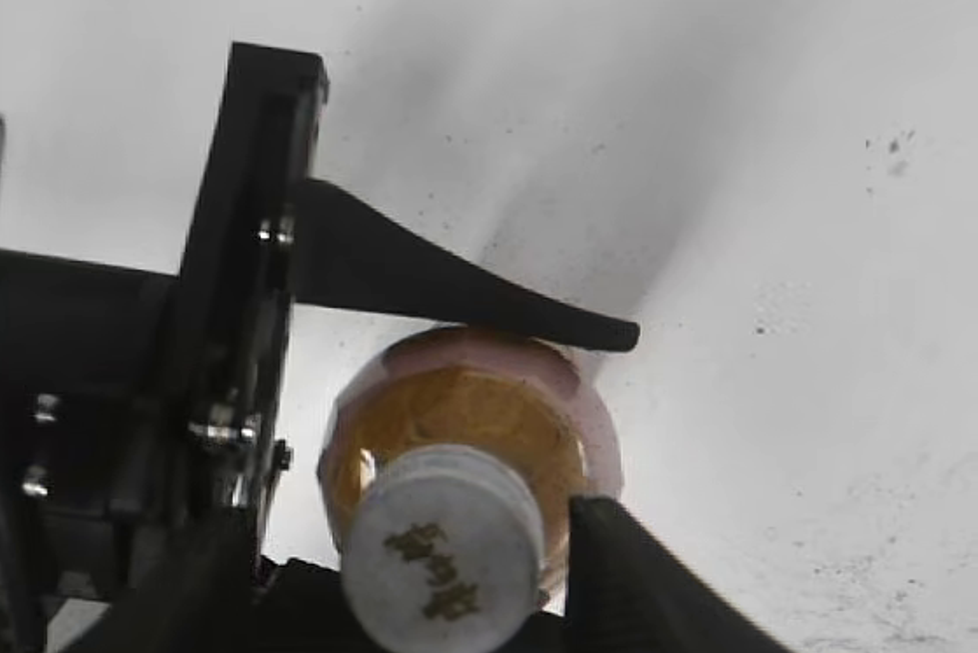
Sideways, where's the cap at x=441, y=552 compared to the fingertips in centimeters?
0.4 cm right
